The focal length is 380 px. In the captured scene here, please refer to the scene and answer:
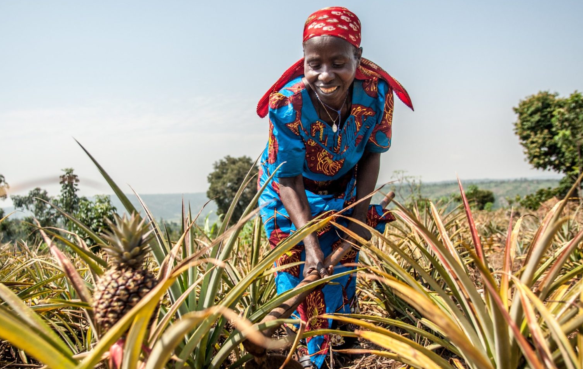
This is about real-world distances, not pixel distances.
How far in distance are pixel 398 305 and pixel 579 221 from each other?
11.3 ft

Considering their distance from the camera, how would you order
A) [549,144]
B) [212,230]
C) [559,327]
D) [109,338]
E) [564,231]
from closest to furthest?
[109,338], [559,327], [564,231], [212,230], [549,144]

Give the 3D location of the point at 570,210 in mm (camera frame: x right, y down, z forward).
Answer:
(3587, 343, 5158)

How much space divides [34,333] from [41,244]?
4024mm

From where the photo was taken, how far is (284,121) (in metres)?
2.07

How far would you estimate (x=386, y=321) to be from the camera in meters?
1.47

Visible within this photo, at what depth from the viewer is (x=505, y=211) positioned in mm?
11689

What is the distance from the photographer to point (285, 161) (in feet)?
6.60

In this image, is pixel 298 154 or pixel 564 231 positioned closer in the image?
pixel 298 154

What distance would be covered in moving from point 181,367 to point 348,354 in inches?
53.1

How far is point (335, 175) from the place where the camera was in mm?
2292

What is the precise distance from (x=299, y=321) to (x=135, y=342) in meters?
0.57

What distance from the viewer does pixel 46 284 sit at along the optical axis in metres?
2.27

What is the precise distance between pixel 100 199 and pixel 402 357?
40.7 ft

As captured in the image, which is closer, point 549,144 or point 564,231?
point 564,231

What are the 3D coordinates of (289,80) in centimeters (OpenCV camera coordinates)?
(-2, -62, 229)

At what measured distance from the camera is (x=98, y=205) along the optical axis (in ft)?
37.8

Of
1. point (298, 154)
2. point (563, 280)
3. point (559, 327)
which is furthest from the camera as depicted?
point (298, 154)

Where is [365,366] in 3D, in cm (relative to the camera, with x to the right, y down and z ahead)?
(38, 94, 198)

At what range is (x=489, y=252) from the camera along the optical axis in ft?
17.7

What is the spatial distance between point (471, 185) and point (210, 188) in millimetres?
33764

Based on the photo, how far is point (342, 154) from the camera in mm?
2218
